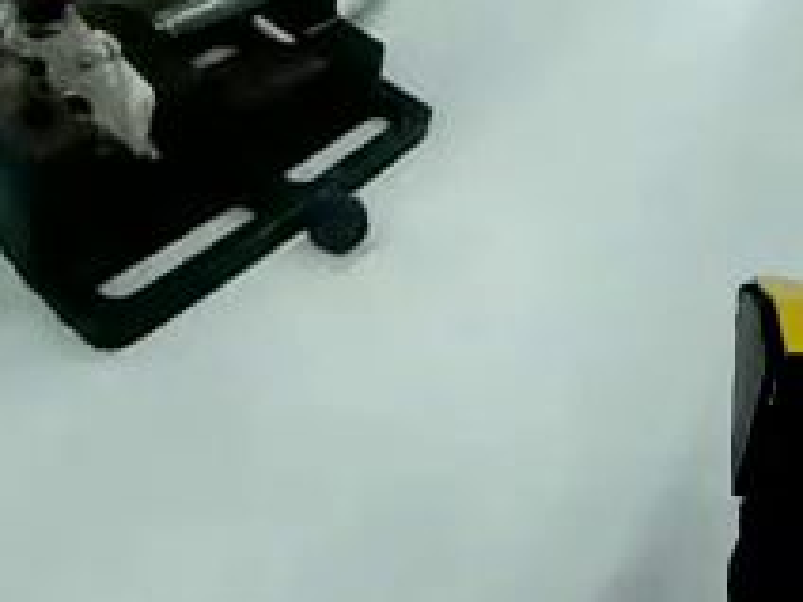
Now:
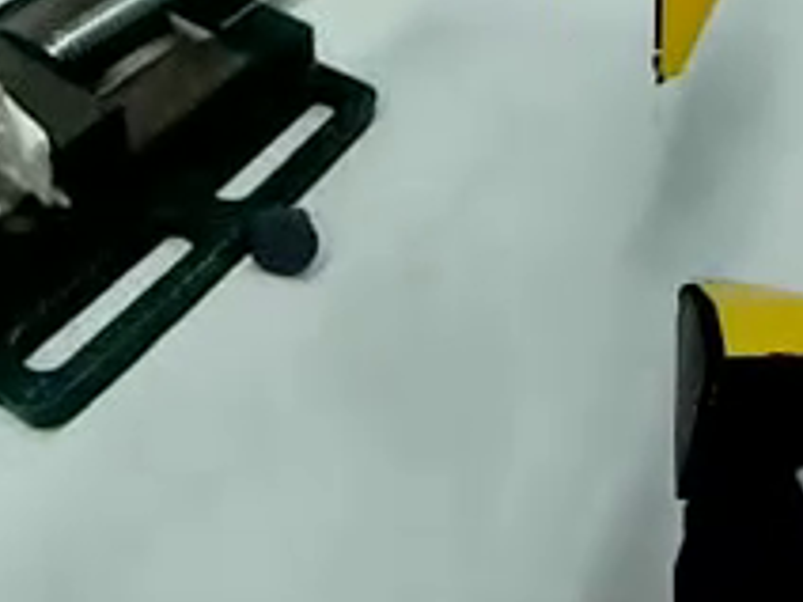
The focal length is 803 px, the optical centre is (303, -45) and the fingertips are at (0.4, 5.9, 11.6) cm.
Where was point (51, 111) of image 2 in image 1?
[156, 74]
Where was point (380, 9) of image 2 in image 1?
[442, 41]
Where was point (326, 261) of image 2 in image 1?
[373, 246]
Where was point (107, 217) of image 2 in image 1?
[186, 177]
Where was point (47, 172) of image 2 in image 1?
[146, 125]
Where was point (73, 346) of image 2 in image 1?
[140, 283]
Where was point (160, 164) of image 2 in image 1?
[241, 139]
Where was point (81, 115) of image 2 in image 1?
[184, 81]
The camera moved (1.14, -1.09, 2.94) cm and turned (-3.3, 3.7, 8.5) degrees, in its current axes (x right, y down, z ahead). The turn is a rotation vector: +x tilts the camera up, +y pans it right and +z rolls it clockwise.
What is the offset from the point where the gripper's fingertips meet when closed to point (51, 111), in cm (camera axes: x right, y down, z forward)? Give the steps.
In image 1: (156, 74)
Lens distortion: too large to triangulate
Depth: about 18.2 cm
Right of the camera: about -6.0 cm
Down from the camera: about 3.7 cm
Offset = (right, down, depth) - fingertips = (-6.0, 3.7, 18.2) - (0.4, 5.9, 11.6) = (-6.4, -2.2, 6.6) cm
If I closed now, would that point be between the fingertips? no
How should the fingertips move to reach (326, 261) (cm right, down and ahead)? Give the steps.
In image 1: (373, 246)
Lens distortion: small
Corrected for the turn = (373, 246) rotated by (3.3, -3.7, -8.5) degrees = (358, 184)
Parallax in y = 184 - 261 = -77 px
Pixels from centre = 184 - (-45) = 229 px
Depth = (focal length * move down - pixels from centre * move ahead) / parallax = (803 * (-1.09) - 229 * 2.94) / (-77) = (-875.27 - 673.26) / (-77) = -1548.53 / (-77) = 20.1 cm
Right of the camera: about 0.6 cm
Down from the camera: about 8.1 cm
Offset = (right, down, depth) - fingertips = (0.6, 8.1, 20.1) - (0.4, 5.9, 11.6) = (0.2, 2.2, 8.5) cm
If I closed now, would that point be between the fingertips? no
